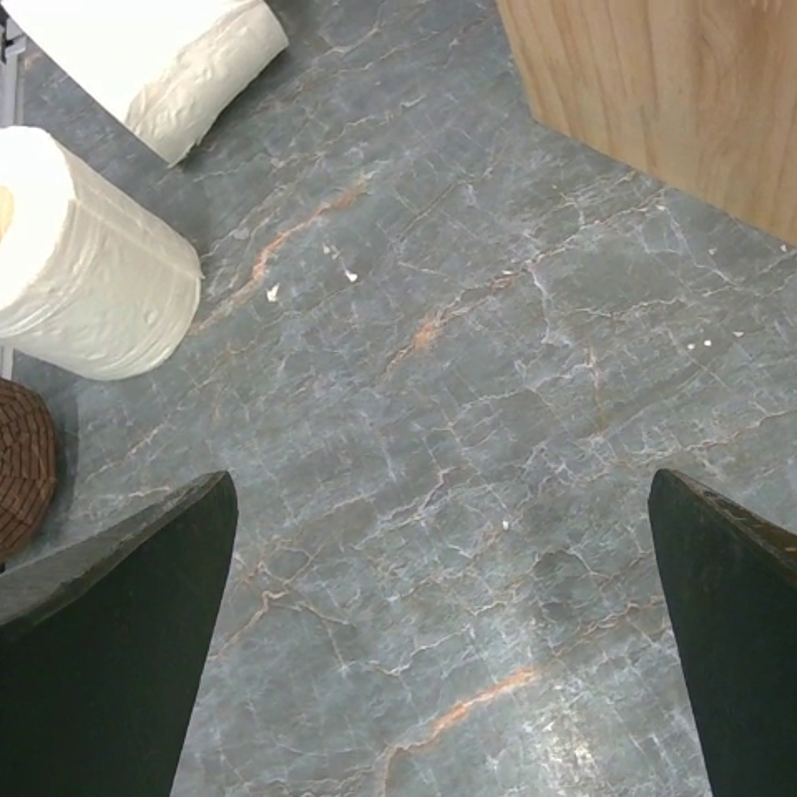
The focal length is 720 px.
Would going 20 cm forward leave the gripper's fingertips short of the paper towel roll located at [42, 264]?
=> no
Which lateral direction should the end effector move to get clear of the paper towel roll?
=> right
